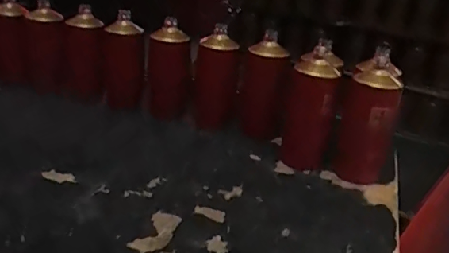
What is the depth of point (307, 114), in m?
0.775
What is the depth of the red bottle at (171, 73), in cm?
94.6
